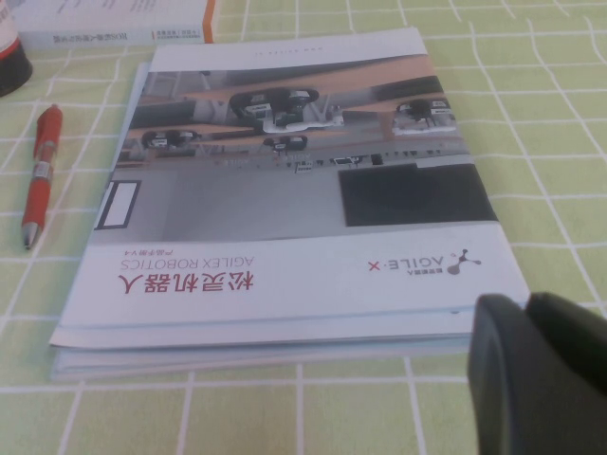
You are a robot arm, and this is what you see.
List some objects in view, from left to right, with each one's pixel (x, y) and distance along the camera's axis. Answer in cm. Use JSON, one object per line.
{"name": "white book", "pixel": [46, 24], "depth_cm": 50.2}
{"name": "red pen", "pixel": [49, 123], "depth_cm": 39.9}
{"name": "white book", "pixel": [312, 198], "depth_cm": 32.3}

